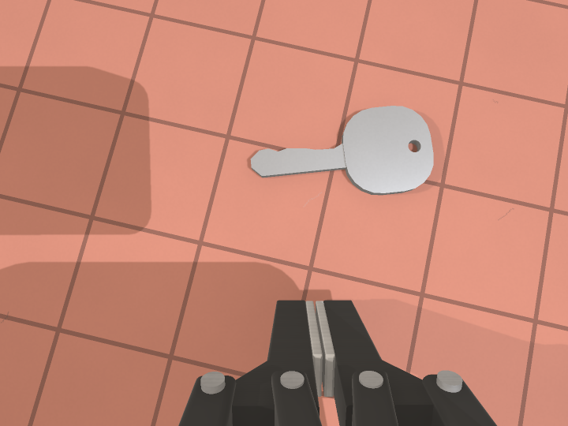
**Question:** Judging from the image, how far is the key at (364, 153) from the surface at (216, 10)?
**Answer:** Around 2.8 in.

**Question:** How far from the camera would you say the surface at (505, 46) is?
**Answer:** Roughly 5.5 in from the viewpoint.

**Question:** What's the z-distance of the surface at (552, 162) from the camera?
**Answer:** It's roughly 5.3 in from the lens.

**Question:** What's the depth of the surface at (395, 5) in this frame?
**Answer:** The surface at (395, 5) sits about 5.5 in away.

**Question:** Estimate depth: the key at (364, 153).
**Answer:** Around 5.1 in.

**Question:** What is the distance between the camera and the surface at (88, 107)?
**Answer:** 5.3 in.

